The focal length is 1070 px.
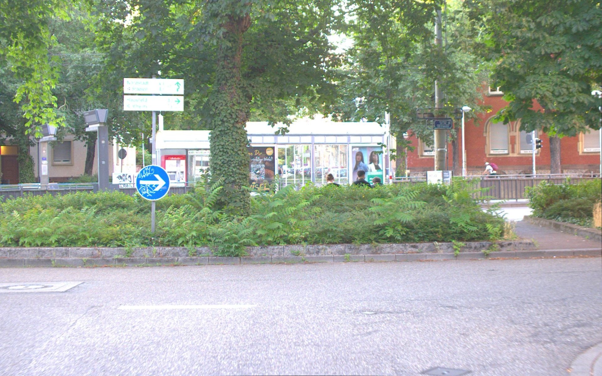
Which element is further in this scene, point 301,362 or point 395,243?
point 395,243

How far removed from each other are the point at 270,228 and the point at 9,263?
4.34 metres

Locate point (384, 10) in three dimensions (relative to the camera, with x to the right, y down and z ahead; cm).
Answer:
(174, -352, 2196)

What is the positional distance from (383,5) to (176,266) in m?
9.10

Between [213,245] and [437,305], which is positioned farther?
[213,245]

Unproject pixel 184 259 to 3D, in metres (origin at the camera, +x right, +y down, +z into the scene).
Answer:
(-1.87, 1.22, 17.47)

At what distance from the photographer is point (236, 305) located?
1171cm

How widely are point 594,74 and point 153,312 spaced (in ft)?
39.6

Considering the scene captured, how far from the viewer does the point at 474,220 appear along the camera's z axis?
18015 millimetres

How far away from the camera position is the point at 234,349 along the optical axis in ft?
29.0

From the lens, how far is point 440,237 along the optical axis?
59.2ft

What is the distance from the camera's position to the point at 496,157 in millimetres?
72392

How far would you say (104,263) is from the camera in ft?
57.6

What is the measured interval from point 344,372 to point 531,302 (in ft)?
14.7

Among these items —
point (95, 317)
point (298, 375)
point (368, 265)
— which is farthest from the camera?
point (368, 265)

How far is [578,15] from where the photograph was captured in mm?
22613

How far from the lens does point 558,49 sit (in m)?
19.9

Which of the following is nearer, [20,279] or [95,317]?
[95,317]

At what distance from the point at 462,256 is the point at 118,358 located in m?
10.0

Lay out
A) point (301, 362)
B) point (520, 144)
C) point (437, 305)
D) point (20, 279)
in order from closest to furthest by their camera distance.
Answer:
1. point (301, 362)
2. point (437, 305)
3. point (20, 279)
4. point (520, 144)

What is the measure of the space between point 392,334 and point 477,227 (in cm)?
861

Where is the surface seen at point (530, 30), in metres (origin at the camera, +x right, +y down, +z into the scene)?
(4.09, -2.70, 19.02)

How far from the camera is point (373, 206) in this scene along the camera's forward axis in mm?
20471
